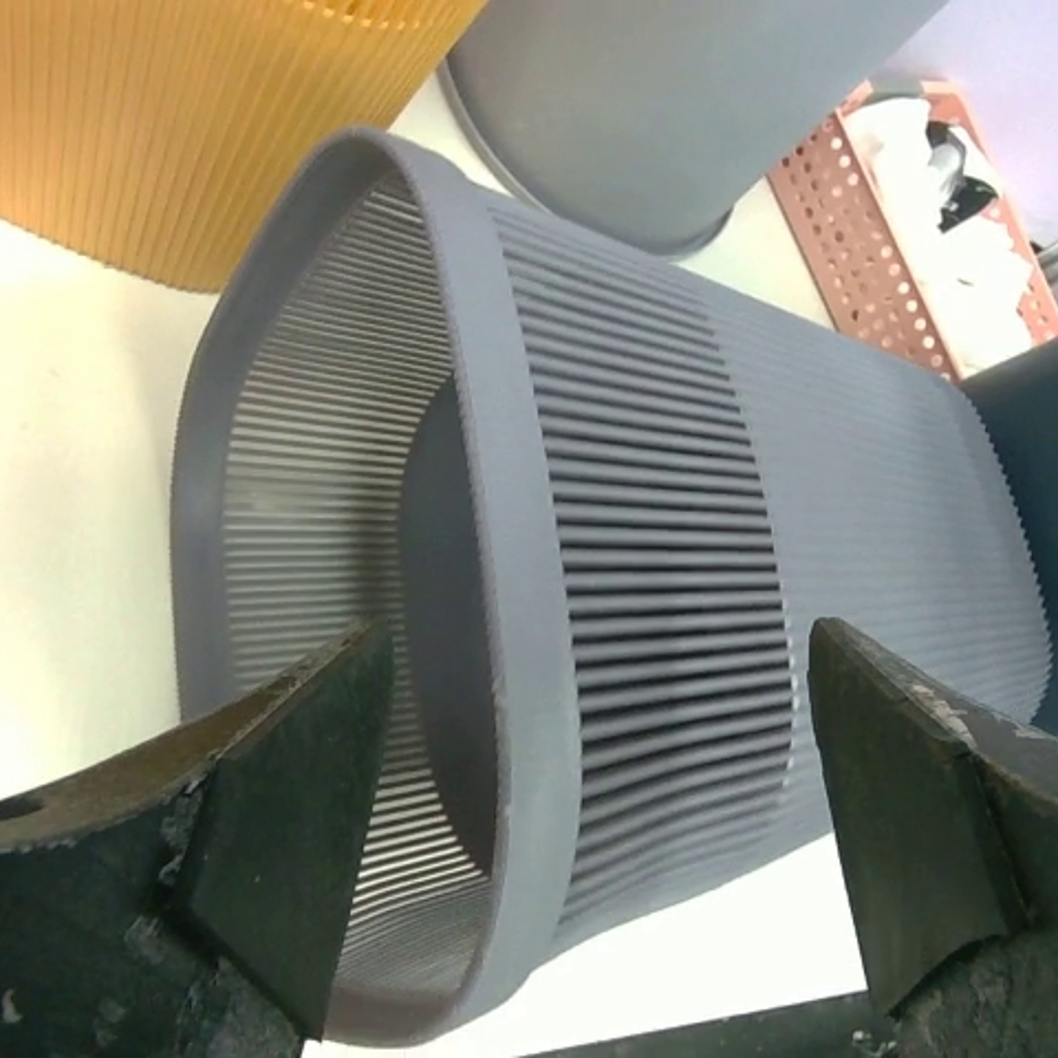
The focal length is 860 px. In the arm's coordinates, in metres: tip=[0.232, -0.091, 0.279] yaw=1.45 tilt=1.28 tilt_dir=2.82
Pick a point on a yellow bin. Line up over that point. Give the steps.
Yellow bin: at (135, 131)
Where the gripper would land: (560, 650)
Error right in the picture ≈ -0.086 m
Error up in the picture ≈ 0.209 m
Picture right, in the arm's axes = (cos(yaw), sin(yaw)) = (cos(1.45), sin(1.45)) = (0.121, 0.993)
Picture up, in the arm's axes = (-sin(yaw), cos(yaw)) = (-0.993, 0.121)
Move = error right × picture right + error up × picture up = -0.086 × (0.121, 0.993) + 0.209 × (-0.993, 0.121) = (-0.218, -0.060) m
New position = tip + move = (0.232, -0.091) + (-0.218, -0.060) = (0.014, -0.151) m
Length of the move = √((-0.218)² + (-0.060)²) = 0.226 m
Already lined up (within 0.02 m)? 0.226 ≥ 0.02, so no
